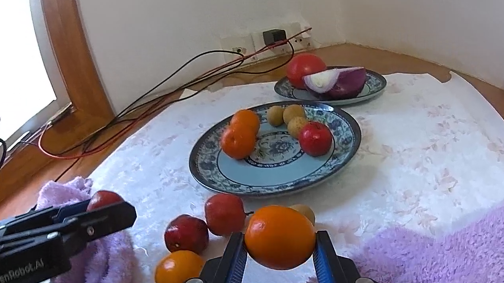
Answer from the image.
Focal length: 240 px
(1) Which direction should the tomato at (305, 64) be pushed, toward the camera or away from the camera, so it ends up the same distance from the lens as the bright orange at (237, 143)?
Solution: toward the camera
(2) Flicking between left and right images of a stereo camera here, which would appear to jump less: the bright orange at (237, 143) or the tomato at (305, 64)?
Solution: the tomato
